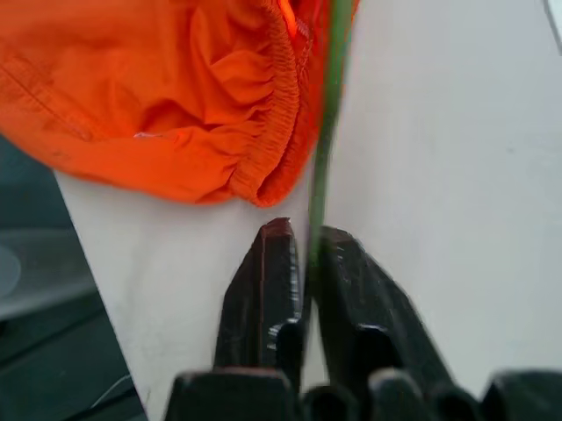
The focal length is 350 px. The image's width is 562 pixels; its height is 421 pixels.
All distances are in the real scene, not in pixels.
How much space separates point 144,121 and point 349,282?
0.183 metres

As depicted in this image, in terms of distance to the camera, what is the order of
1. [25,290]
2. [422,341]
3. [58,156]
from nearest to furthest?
1. [422,341]
2. [58,156]
3. [25,290]

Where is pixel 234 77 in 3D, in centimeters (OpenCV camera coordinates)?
(-2.5, -7.8, 20.4)

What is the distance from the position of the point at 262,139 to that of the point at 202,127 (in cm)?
3.9

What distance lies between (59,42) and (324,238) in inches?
8.26

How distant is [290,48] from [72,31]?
0.416ft

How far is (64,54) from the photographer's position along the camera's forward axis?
20.2 cm

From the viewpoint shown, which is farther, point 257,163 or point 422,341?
point 257,163

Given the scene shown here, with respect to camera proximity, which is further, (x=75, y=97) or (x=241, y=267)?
(x=75, y=97)

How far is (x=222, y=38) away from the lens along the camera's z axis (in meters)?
0.208

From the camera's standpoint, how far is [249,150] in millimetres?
207

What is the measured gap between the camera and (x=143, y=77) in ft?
0.681

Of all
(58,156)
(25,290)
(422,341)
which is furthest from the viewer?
(25,290)

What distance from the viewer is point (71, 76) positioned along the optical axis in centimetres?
20.3

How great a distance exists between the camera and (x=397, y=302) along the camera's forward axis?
0.067m

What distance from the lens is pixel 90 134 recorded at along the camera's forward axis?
200 millimetres

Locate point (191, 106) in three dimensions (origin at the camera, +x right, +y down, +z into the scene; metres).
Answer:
(-0.051, -0.063, 0.209)

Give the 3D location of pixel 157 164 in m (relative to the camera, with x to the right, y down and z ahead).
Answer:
(-0.068, -0.026, 0.199)

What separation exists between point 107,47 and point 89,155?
68 millimetres

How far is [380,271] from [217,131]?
6.36 inches

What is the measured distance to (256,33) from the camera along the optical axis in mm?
203

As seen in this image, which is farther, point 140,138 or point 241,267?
point 140,138

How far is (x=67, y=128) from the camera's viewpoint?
0.653 feet
